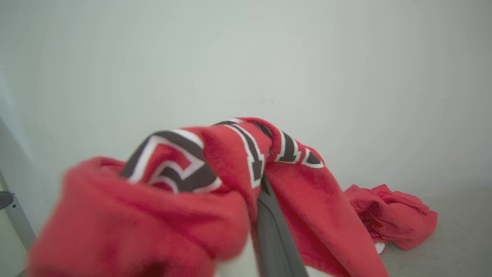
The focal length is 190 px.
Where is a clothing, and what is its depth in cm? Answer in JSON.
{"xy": [398, 219], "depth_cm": 26.9}
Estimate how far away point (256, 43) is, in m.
0.569
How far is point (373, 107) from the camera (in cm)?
59.1
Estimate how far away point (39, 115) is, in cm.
69.8
